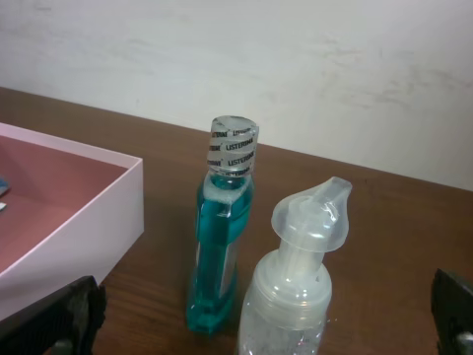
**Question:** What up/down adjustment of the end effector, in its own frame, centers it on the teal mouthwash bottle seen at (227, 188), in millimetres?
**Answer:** 23 millimetres down

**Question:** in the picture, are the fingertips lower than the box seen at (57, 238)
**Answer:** yes

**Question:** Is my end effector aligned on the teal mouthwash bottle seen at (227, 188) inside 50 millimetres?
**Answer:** yes

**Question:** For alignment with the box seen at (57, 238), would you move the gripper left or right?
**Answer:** left

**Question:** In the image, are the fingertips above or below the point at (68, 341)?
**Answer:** above

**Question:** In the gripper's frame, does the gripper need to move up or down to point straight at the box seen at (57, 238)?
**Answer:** down

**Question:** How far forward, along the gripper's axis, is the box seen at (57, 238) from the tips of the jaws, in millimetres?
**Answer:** 104 millimetres

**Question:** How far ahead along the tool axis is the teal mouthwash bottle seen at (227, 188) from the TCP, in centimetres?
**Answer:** 11.5 centimetres

